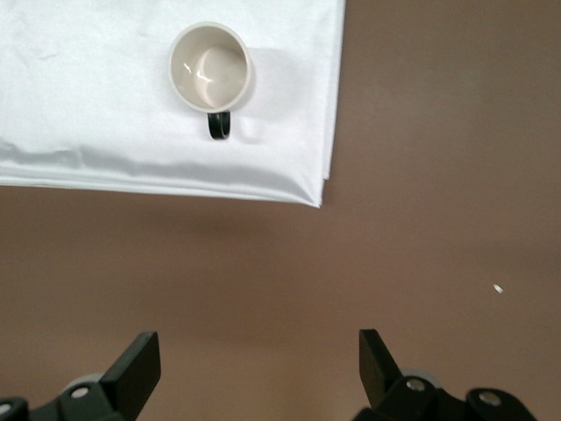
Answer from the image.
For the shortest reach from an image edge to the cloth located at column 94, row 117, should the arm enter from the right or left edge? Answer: left
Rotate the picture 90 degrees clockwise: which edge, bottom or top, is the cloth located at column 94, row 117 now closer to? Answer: top
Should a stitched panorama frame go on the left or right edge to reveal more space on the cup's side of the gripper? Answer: left
